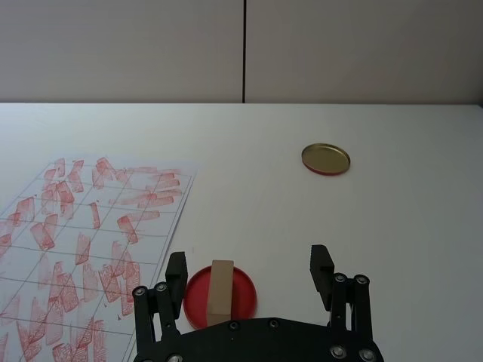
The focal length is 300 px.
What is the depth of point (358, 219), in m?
0.342
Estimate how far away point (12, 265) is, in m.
0.289
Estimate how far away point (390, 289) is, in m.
0.280
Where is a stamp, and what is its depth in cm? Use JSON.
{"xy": [222, 290], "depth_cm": 23.5}
